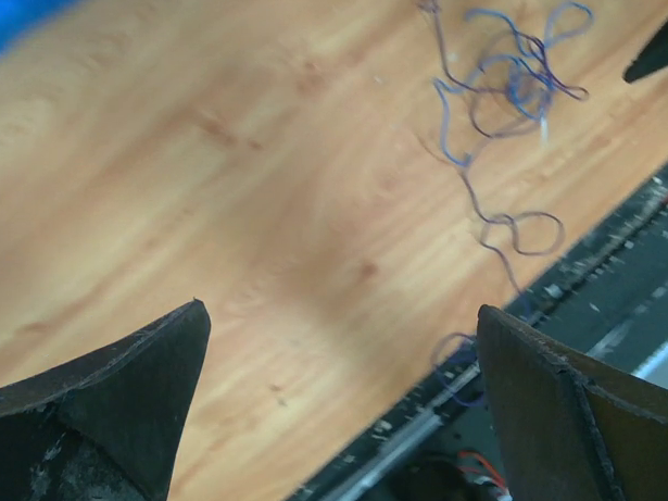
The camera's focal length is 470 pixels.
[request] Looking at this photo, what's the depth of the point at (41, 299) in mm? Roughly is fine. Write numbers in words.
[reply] Three hundred sixty-nine millimetres
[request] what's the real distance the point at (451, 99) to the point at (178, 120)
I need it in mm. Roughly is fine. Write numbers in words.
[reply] Two hundred twenty-nine millimetres
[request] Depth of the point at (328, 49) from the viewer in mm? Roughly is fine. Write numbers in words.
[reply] Three hundred eighty-three millimetres
